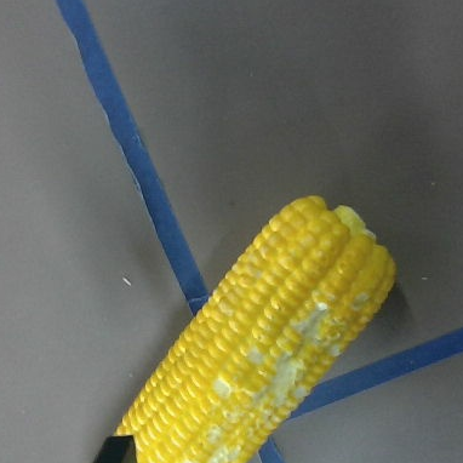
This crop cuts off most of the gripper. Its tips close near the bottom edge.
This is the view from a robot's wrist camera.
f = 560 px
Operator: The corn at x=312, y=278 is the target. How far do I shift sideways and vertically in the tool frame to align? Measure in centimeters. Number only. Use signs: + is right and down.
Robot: (0.5, -4.2)
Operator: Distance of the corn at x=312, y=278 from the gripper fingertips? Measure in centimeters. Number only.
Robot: 5.4
